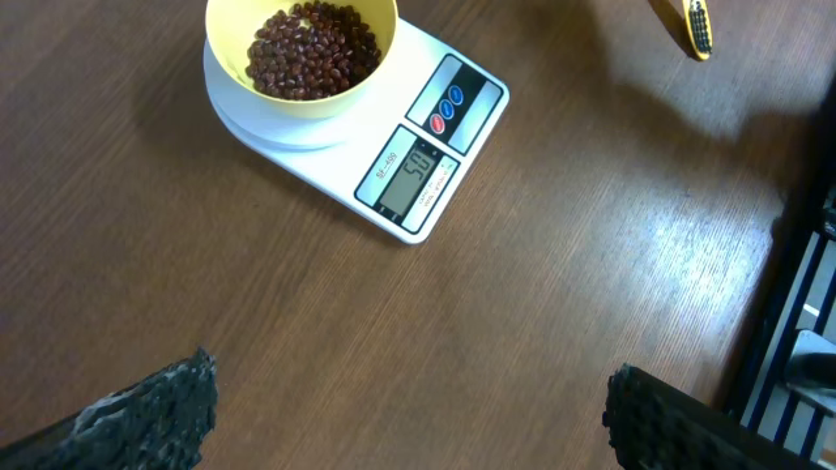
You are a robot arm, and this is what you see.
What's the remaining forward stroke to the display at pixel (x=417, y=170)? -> 23.9 cm forward.
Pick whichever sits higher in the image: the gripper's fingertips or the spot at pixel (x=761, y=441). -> The gripper's fingertips.
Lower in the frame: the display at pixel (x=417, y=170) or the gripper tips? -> The gripper tips.
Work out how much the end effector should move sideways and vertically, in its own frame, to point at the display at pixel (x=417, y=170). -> 0.1 cm left, 2.5 cm down.
